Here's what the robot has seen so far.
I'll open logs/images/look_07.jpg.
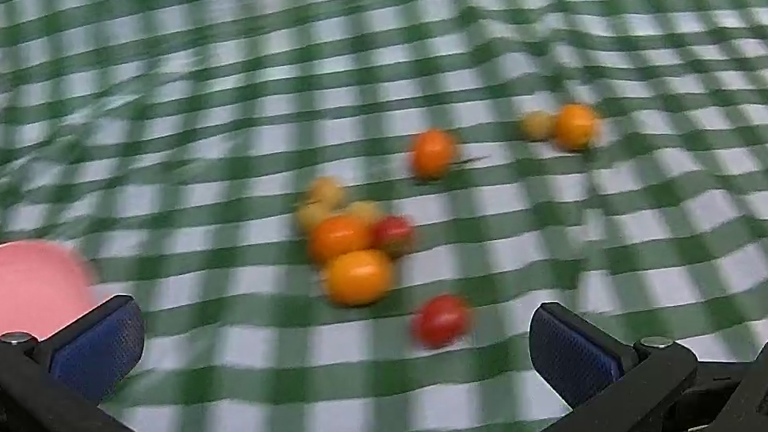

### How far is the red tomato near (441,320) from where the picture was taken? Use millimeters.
382mm.

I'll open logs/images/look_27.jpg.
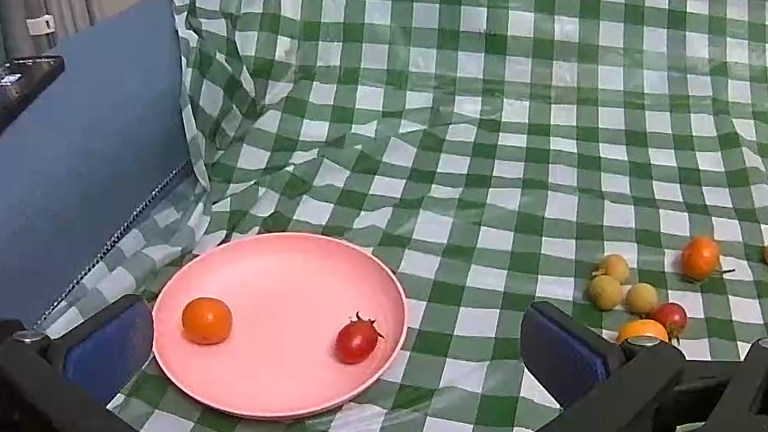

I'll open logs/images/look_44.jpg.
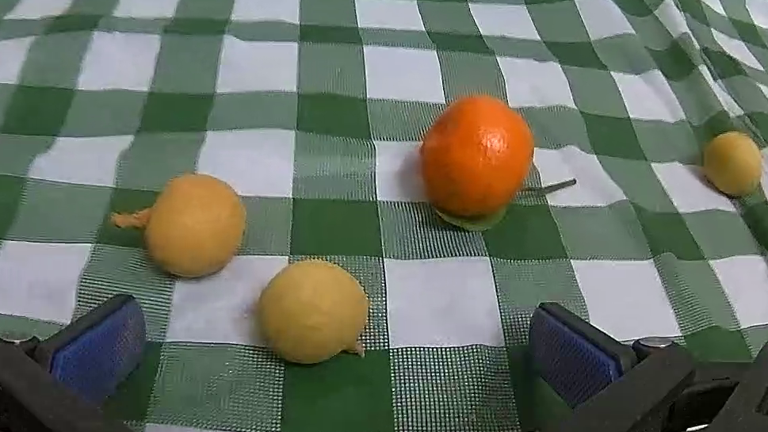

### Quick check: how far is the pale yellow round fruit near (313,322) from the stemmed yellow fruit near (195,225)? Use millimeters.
41mm.

